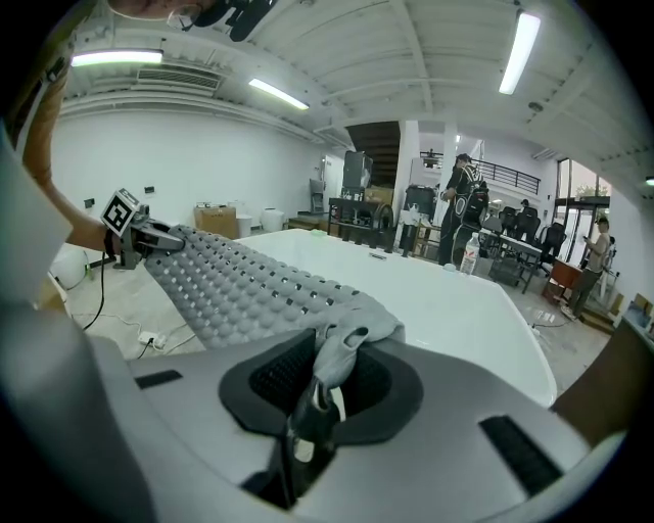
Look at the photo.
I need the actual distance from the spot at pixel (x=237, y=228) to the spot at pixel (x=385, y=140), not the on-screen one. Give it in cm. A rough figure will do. 379
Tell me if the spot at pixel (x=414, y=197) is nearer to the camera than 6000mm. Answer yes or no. yes
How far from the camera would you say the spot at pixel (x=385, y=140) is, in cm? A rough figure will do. 302
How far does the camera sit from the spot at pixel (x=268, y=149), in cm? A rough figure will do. 305
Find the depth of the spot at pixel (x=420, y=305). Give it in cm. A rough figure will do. 76
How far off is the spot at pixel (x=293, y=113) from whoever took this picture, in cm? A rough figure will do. 272
